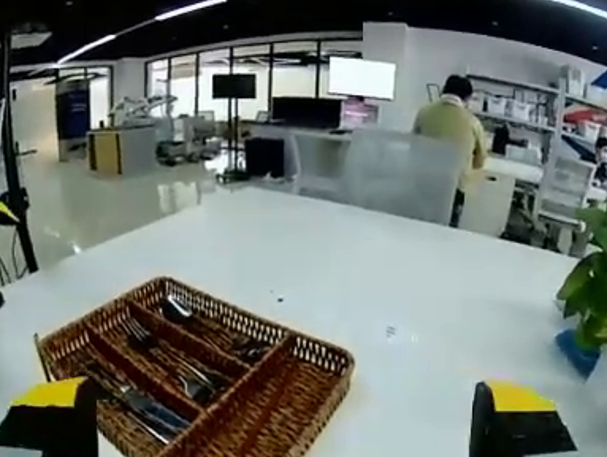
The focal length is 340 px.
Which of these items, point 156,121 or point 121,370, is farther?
point 156,121

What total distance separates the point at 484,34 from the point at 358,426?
19.280 ft

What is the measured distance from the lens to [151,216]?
3.233 m

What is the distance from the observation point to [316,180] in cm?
203.7

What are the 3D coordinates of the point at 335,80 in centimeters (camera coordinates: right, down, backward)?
(30.9, -137.2, -288.7)

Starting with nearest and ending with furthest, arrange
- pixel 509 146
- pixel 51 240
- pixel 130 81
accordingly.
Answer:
pixel 51 240, pixel 509 146, pixel 130 81

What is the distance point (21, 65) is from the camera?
13.374 ft

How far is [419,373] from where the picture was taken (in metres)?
0.426

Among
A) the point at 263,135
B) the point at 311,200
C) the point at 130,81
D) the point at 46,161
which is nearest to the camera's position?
the point at 311,200

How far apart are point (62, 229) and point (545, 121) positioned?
647.7 centimetres

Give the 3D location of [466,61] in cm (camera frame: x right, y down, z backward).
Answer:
(260.6, -262.9, -436.0)

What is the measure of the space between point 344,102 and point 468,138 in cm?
144.1

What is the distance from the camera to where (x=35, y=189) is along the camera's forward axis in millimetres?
3933

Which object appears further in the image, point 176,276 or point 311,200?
point 311,200

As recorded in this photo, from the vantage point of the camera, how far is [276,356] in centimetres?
40.0

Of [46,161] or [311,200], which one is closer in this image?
[311,200]

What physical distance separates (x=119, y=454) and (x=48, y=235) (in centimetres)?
330.3

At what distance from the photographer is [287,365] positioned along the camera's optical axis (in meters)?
0.420

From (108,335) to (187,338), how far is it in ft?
0.487

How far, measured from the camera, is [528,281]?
2.227ft

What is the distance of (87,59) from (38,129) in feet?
5.923

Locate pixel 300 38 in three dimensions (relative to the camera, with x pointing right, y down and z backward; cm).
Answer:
(-0.7, -344.6, -540.6)

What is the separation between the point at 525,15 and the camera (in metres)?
3.188
